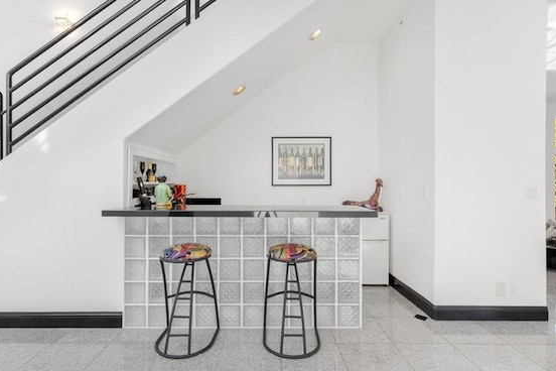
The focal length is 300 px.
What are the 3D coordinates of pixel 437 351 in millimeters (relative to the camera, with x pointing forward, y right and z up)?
(2354, 1202, -1254)

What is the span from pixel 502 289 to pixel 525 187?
984mm

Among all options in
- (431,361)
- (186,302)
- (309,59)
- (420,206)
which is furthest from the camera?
(309,59)

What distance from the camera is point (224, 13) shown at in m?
2.64

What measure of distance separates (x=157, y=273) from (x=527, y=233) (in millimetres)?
3411

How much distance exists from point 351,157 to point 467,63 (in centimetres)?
186

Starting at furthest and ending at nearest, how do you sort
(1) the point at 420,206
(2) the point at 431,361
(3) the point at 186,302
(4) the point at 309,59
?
(4) the point at 309,59 → (1) the point at 420,206 → (3) the point at 186,302 → (2) the point at 431,361

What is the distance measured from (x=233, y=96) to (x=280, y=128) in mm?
1028

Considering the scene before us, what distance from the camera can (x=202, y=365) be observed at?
207 centimetres

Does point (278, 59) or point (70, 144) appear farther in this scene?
point (278, 59)

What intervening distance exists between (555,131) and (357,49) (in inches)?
242

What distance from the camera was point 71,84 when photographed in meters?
2.59

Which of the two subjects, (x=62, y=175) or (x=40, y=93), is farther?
(x=40, y=93)

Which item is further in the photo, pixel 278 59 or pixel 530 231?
pixel 278 59

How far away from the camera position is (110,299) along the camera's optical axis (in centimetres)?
257

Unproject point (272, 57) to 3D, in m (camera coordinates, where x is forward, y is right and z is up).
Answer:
(3.32, -0.07, 1.42)

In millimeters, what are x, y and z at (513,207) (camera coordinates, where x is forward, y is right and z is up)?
(2930, 2187, -200)

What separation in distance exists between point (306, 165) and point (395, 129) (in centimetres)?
127

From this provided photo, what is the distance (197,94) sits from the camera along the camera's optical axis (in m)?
2.77

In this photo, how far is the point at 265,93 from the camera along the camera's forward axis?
4394 millimetres

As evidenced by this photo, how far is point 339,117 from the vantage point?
447 cm

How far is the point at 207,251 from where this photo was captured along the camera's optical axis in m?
2.28

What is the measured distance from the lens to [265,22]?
8.77ft
